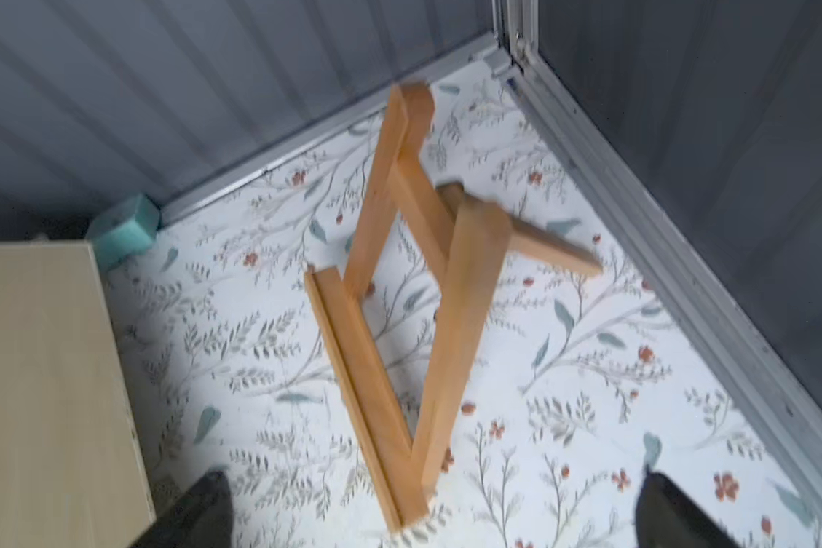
How far away from the viewer does the easel near (463, 327) sit? Reply in plain English. Roughly 222 millimetres.
Side offset from my fingertips to the easel near (463, 327)? Reply in plain English. Just about 9 millimetres to the right.
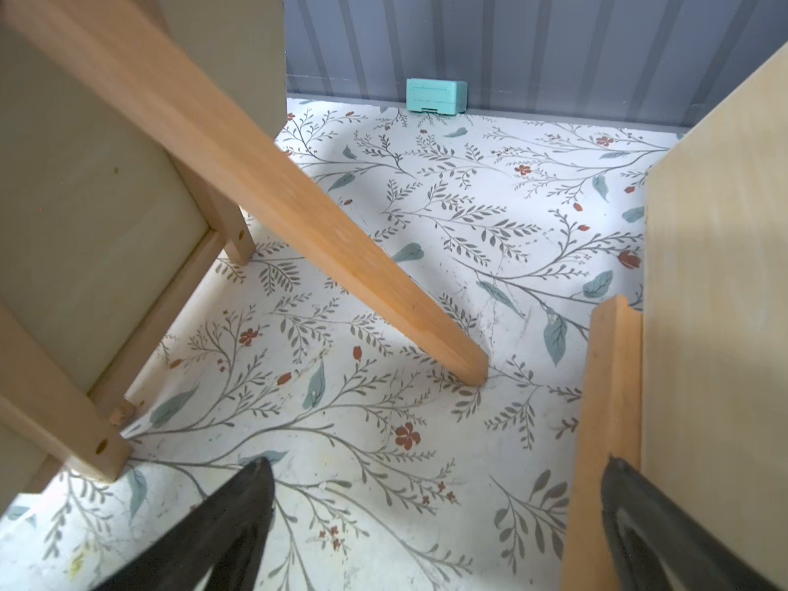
How far away from the viewer does the board near (782, 307) sit? Reply in plain English. Roughly 108 millimetres.
Side offset from my fingertips to the small teal box near (437, 96)? Reply in plain English. Just about 8 millimetres to the left.
